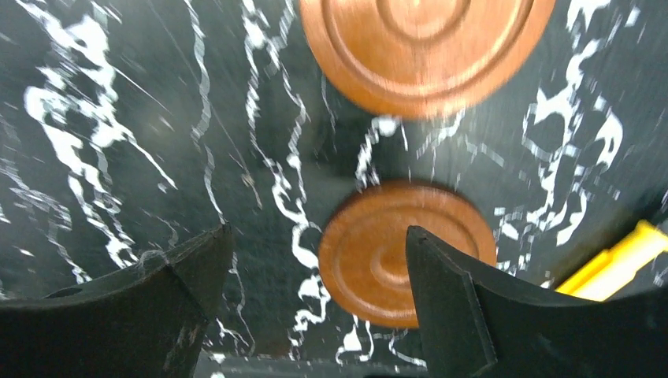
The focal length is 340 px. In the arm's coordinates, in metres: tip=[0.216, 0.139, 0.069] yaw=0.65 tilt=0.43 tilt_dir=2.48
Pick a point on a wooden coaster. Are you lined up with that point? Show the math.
Wooden coaster: at (362, 244)
Spot straight below the gripper: (331, 178)
Error right in the image ≈ 0.019 m
Error up in the image ≈ -0.041 m
Image right, in the arm's axes = (cos(yaw), sin(yaw)) = (cos(0.65), sin(0.65)) = (0.796, 0.605)
Image up, in the arm's axes = (-sin(yaw), cos(yaw)) = (-0.605, 0.796)
Move = error right × image right + error up × image up = 0.019 × (0.796, 0.605) + (-0.041) × (-0.605, 0.796) = (0.040, -0.021) m
Goal = tip + move = (0.216, 0.139) + (0.040, -0.021) = (0.256, 0.118) m
Distance to move = √(0.040² + (-0.021)²) = 0.045 m
Lined up (within 0.02 m)? 0.045 ≥ 0.02, so no
